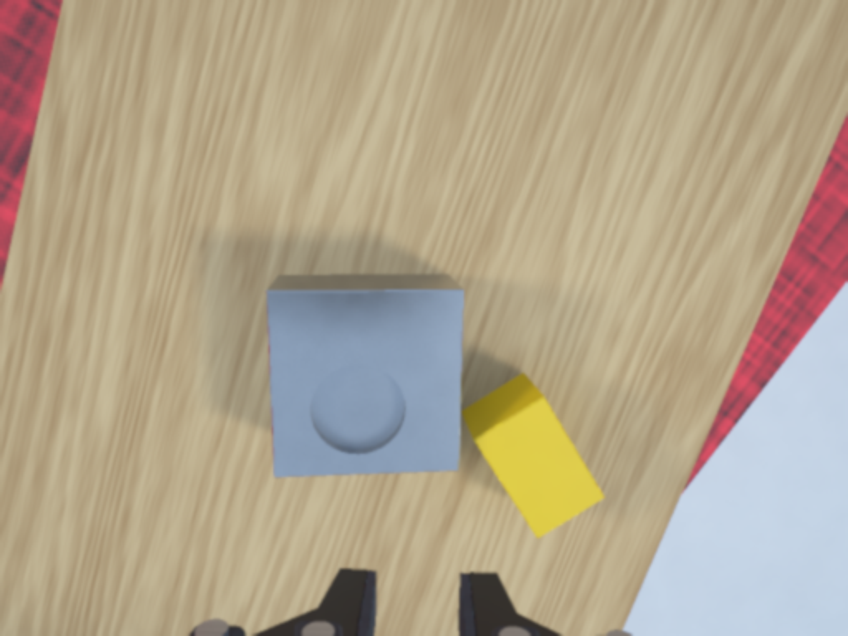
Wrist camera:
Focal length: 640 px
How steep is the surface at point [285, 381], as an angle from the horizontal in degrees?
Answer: Approx. 0°
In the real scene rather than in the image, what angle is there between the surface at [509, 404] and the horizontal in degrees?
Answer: Approx. 90°
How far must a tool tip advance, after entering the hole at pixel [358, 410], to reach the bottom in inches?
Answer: Approx. 0.2 inches
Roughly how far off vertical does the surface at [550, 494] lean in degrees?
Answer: Approx. 90°
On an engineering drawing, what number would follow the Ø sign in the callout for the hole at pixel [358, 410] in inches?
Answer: Approx. 1.4 inches
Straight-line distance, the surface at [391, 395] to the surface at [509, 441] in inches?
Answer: Approx. 2.1 inches
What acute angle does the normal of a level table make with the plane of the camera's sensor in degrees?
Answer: Approx. 76°
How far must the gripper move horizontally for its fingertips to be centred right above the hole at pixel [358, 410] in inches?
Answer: Approx. 0.7 inches
